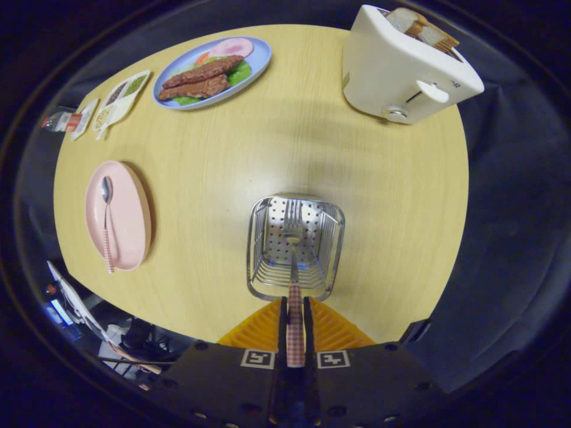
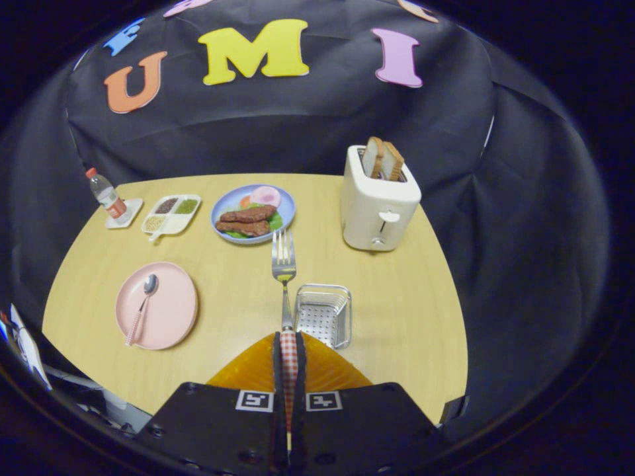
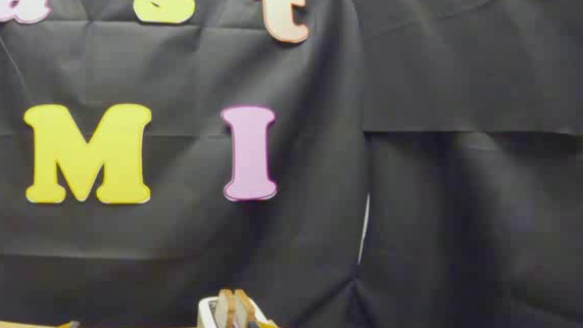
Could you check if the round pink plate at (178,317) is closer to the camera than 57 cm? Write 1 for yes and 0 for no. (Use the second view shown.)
1
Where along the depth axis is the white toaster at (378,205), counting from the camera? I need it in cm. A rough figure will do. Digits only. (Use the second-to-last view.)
34
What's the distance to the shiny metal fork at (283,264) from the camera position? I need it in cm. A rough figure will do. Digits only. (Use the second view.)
19
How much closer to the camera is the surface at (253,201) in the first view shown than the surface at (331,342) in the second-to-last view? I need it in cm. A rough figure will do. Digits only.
5
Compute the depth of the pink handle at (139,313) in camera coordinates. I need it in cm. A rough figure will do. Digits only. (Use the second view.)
28
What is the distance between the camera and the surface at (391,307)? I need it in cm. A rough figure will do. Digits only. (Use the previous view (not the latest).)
36
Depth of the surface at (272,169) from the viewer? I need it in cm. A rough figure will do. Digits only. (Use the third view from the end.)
24
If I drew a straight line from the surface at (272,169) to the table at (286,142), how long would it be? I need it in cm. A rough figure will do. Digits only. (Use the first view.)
5
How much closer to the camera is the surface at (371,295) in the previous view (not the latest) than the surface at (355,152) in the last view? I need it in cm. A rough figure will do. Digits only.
69
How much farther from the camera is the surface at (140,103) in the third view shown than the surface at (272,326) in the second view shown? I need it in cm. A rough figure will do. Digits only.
52
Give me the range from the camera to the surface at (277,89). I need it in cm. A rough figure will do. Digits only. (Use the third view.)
102
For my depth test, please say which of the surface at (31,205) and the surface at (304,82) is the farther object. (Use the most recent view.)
surface at (304,82)
